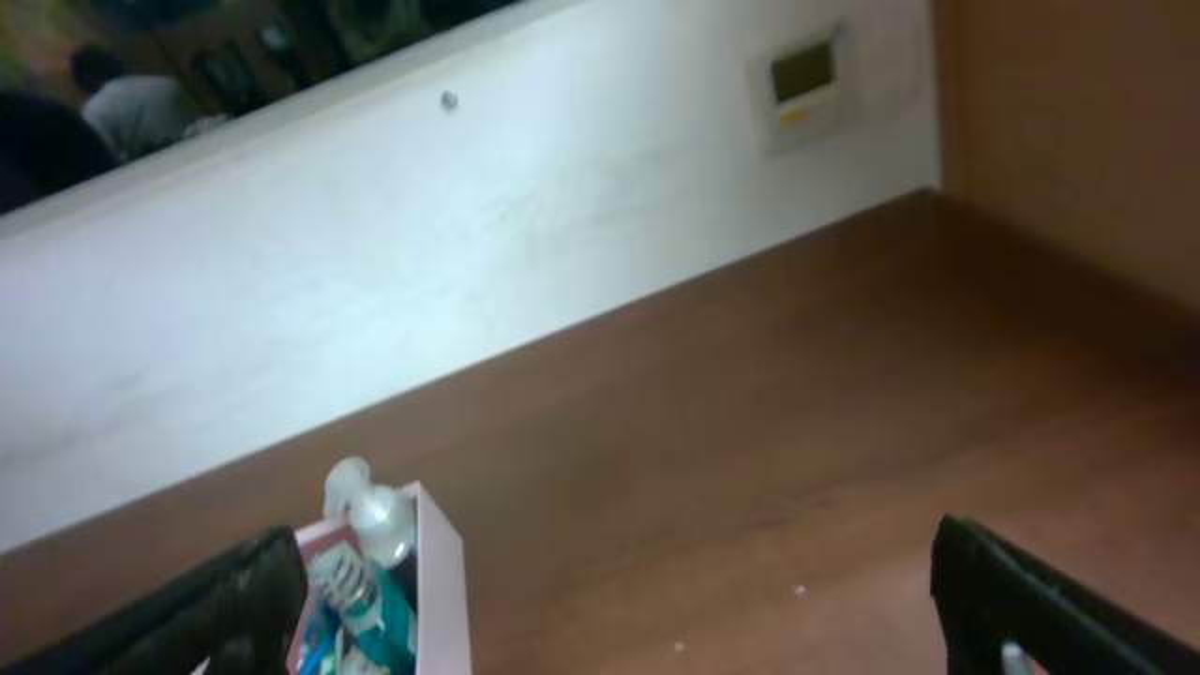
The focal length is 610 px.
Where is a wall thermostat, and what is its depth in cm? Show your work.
Location: (801, 77)
Opposite edges: (760, 105), (850, 72)
Size in pixels = √((850 - 760)² + (105 - 72)²) = 96 px
Physical size ≈ 11.8 cm
Distance from the camera = focal length × physical size / size in pixels = 610 × 11.8 / 96 = 75.0 cm
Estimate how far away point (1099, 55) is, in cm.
54.8
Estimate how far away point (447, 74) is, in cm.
66.4
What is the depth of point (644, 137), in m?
0.74
